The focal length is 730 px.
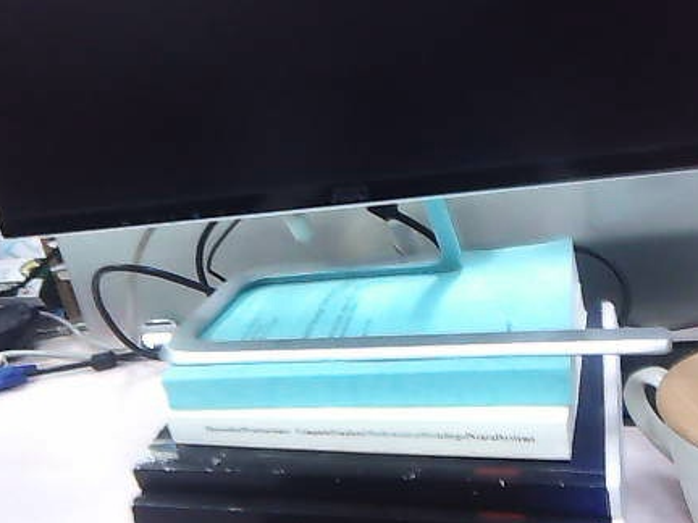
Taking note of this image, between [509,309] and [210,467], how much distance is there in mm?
209

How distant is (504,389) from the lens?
405mm

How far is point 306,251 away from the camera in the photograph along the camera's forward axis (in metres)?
0.599

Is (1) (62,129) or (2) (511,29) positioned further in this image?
(1) (62,129)

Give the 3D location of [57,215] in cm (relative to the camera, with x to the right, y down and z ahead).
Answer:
(-20.0, -3.2, 51.0)

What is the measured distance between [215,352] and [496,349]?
17.7cm

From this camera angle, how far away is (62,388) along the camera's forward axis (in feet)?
2.299

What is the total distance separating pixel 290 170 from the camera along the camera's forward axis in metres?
0.453

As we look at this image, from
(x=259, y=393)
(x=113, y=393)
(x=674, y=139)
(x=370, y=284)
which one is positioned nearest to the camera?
(x=674, y=139)

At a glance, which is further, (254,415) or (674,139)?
(254,415)

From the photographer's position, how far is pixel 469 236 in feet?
2.048

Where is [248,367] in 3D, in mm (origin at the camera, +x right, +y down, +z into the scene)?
(-62, 65, 455)

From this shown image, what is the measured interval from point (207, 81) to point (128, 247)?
0.304 meters

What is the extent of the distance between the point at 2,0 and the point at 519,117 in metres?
0.325

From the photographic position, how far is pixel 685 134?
388 mm

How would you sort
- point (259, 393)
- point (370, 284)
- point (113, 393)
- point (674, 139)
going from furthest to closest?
1. point (113, 393)
2. point (370, 284)
3. point (259, 393)
4. point (674, 139)

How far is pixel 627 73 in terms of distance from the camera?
385 mm

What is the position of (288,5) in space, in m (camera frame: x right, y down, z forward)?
(-0.034, -0.145, 0.417)

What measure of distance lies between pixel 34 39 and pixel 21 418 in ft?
1.152

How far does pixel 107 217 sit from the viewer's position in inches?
19.69

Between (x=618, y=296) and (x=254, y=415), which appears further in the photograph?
(x=618, y=296)

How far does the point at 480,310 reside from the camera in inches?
18.33

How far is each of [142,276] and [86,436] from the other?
0.171 metres
